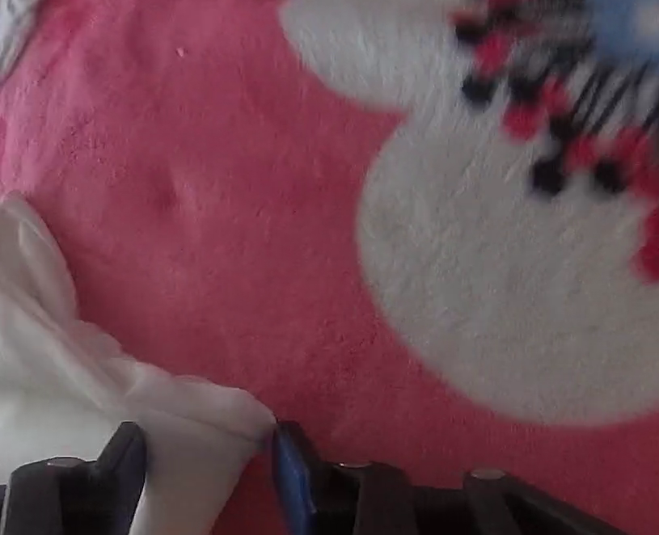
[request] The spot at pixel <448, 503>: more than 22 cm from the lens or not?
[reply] No
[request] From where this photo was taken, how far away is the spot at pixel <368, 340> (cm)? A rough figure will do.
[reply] ~17 cm
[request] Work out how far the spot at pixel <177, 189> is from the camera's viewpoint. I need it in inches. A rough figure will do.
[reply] ~9 in
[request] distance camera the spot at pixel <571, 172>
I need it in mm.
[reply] ~137 mm
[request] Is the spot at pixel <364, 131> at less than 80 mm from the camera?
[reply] No
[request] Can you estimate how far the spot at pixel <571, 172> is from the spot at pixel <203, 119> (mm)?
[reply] ~144 mm
